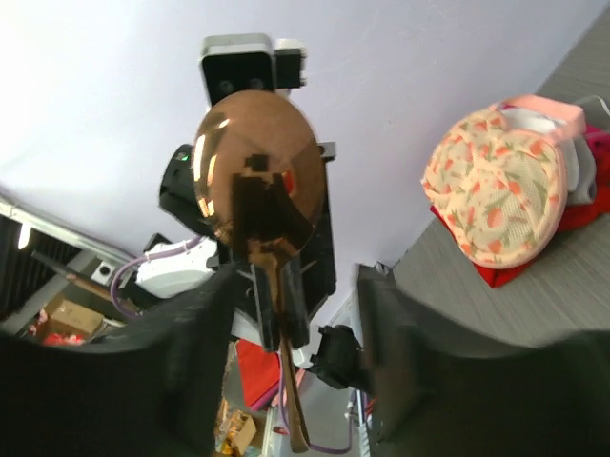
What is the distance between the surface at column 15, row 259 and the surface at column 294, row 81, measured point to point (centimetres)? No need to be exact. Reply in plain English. Approximately 419 cm.
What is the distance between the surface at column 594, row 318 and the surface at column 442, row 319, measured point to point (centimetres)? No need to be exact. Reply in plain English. Approximately 38 cm.
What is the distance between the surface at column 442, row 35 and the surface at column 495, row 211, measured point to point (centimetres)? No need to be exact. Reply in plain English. Approximately 37 cm.
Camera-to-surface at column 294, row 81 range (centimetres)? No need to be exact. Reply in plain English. Roughly 23 cm.
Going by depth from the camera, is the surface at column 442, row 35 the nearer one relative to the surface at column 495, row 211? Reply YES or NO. NO
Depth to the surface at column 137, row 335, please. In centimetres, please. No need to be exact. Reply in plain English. 7 cm, roughly.
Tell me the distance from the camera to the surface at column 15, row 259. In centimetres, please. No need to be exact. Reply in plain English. It's 342 cm away.
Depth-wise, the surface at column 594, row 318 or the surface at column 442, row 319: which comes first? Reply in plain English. The surface at column 442, row 319, by the look of it.
